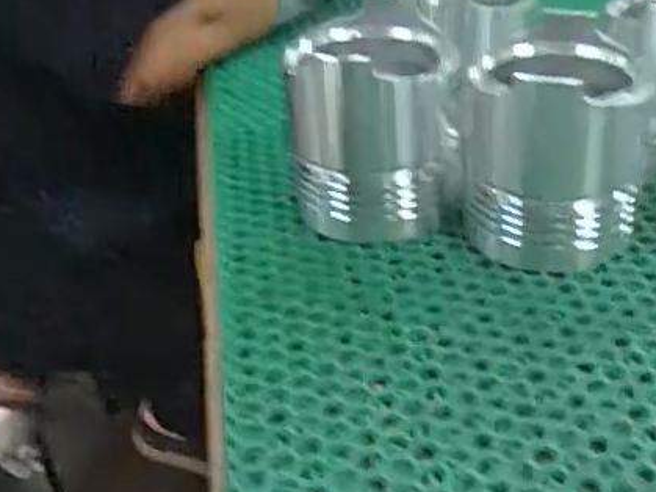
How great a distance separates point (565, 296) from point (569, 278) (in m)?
0.01

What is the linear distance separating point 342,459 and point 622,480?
10.1 centimetres

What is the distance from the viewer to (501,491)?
0.30 metres

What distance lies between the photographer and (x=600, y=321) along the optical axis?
36.8cm

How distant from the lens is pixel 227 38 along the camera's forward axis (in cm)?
62.7

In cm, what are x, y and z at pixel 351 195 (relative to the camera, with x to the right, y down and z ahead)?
(1.2, -2.4, 42.6)

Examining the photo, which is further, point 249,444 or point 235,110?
point 235,110

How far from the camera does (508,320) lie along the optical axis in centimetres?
37.4

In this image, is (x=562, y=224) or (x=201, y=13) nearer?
(x=562, y=224)

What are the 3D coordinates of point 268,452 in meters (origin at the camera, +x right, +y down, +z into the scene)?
(-0.021, 0.076, 0.323)

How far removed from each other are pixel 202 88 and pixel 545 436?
385 millimetres

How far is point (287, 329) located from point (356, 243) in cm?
7.3

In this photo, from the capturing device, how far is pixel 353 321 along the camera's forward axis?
0.38m

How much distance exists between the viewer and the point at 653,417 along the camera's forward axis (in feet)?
1.04

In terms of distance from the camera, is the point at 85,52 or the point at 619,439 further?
the point at 85,52

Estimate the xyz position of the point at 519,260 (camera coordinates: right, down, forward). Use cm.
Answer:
(9.0, 0.7, 40.5)

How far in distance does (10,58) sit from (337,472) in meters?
0.47

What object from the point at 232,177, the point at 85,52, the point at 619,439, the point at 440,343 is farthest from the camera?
the point at 85,52

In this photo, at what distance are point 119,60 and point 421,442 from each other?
16.41 inches

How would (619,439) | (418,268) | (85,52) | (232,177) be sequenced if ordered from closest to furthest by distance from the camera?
(619,439) → (418,268) → (232,177) → (85,52)

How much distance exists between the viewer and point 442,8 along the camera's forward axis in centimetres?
45.6

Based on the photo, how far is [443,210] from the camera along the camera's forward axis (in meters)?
0.43

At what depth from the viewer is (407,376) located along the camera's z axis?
1.153ft
